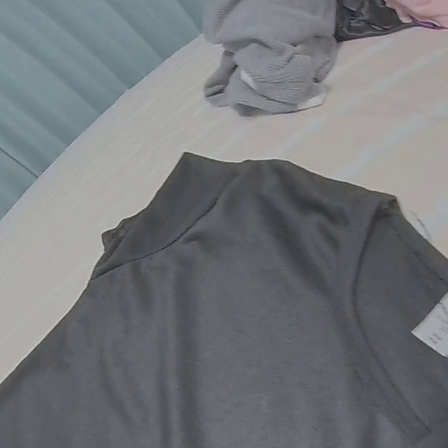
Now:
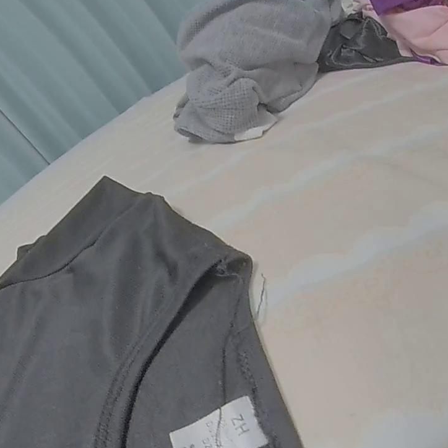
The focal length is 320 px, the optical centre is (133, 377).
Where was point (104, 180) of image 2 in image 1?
[187, 156]
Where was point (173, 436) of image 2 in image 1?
[415, 332]
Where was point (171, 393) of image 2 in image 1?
[392, 304]
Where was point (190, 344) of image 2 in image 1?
[385, 267]
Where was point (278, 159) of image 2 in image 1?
[358, 122]
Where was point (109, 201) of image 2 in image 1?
[200, 174]
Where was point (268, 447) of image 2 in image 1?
out of view
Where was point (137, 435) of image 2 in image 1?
[381, 342]
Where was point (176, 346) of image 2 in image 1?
[372, 271]
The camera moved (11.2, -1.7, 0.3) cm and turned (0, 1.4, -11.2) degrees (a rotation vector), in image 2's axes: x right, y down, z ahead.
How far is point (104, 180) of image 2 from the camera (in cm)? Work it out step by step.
Same point in image 1: (187, 156)
Lens distortion: too large to triangulate
Depth by eye ≈ 26.0 cm
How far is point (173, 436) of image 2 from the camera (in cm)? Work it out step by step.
Same point in image 1: (415, 332)
Lens distortion: too large to triangulate
Depth by eye ≈ 11.6 cm
